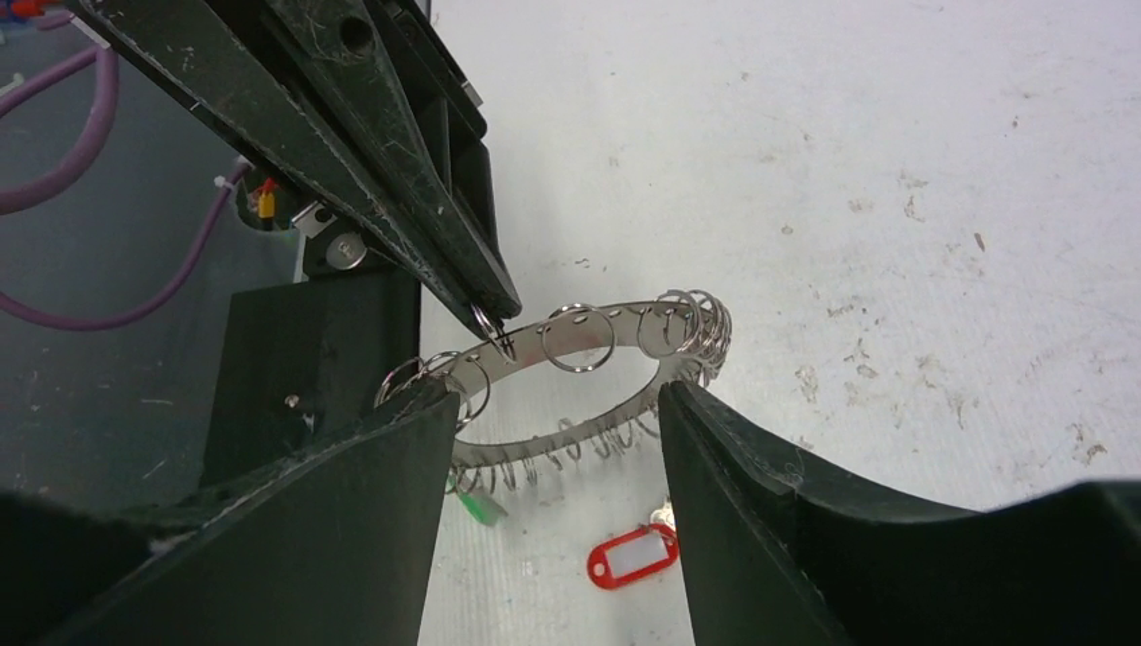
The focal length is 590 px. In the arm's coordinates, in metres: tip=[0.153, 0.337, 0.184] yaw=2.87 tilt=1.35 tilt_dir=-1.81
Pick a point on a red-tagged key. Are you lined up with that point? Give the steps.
Red-tagged key: pixel (635, 555)
Where the gripper would land if it went straight down: (611, 512)
Error right in the picture ≈ 0.011 m
Error up in the picture ≈ -0.022 m
Picture right, in the arm's axes = (cos(yaw), sin(yaw)) = (cos(2.87), sin(2.87)) = (-0.963, 0.268)
Picture up, in the arm's axes = (-sin(yaw), cos(yaw)) = (-0.268, -0.963)
Move = error right × picture right + error up × picture up = 0.011 × (-0.963, 0.268) + (-0.022) × (-0.268, -0.963) = (-0.005, 0.024) m
New position = tip + move = (0.153, 0.337) + (-0.005, 0.024) = (0.148, 0.361) m
Distance to move = √((-0.005)² + 0.024²) = 0.025 m
Lined up (within 0.02 m)? 0.025 ≥ 0.02, so no
